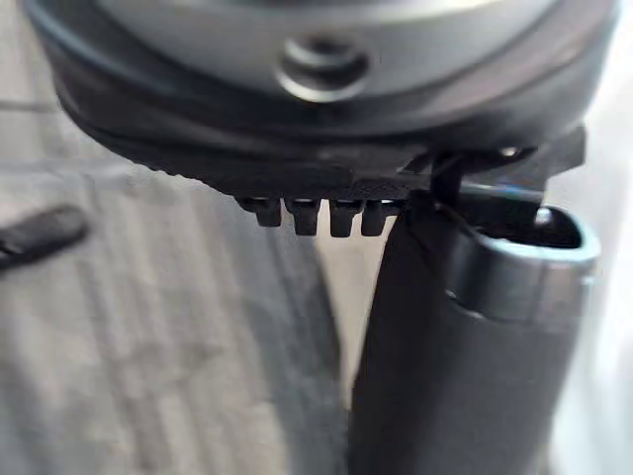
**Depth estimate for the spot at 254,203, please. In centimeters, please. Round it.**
approx. 10 cm

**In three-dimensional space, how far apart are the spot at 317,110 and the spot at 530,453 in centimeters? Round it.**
approx. 9 cm

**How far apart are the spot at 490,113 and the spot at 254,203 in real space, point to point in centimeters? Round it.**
approx. 7 cm

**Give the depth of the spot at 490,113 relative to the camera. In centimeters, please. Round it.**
approx. 5 cm

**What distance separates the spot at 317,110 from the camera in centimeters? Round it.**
approx. 5 cm

